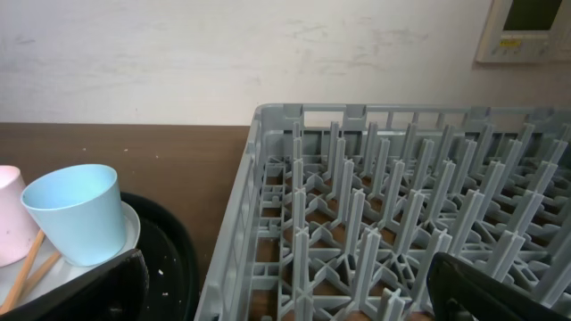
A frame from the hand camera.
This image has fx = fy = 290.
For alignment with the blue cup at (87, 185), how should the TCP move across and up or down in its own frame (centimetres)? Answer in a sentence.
Move the gripper 20.8 cm to the left and 8.1 cm down.
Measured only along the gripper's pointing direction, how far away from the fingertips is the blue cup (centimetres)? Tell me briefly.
19.2 cm or so.
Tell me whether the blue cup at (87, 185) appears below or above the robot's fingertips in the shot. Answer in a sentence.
The blue cup at (87, 185) appears above the robot's fingertips in the shot.
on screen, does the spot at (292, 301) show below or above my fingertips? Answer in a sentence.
In the photo, the spot at (292, 301) is below the fingertips.
